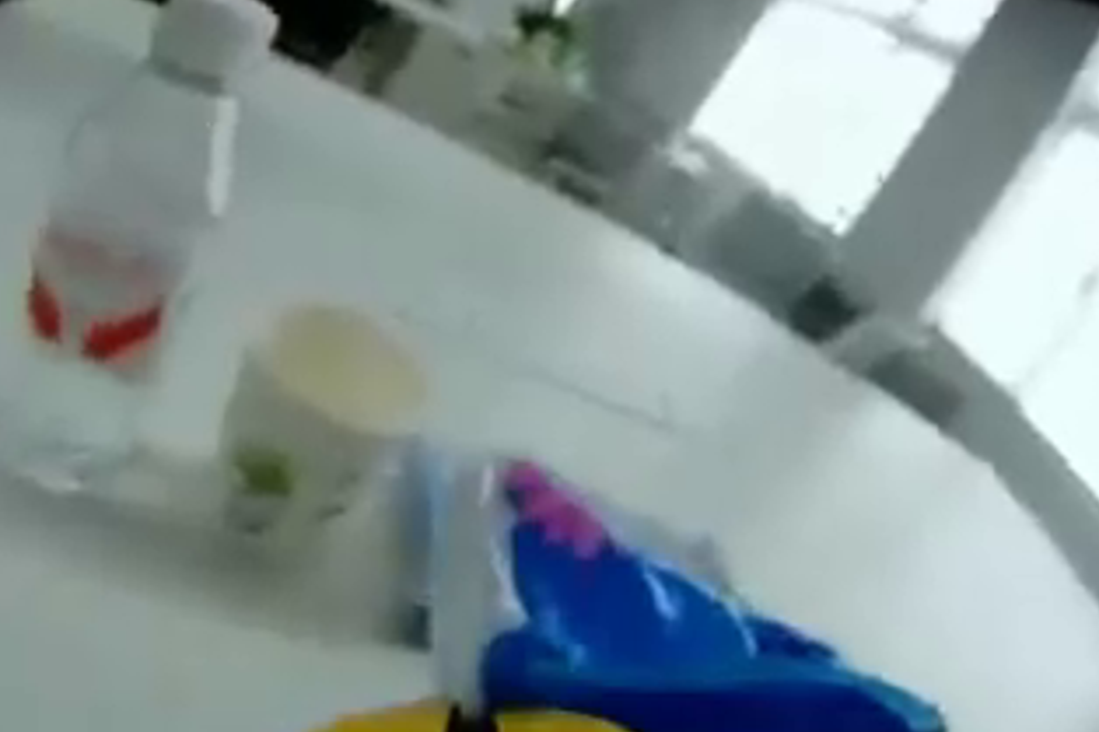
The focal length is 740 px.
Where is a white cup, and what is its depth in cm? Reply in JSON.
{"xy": [337, 439], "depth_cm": 23.3}
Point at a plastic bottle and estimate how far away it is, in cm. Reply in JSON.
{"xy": [141, 187], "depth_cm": 18.7}
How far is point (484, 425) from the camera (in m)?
0.436
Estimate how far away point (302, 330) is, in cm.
26.3
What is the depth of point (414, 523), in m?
0.332
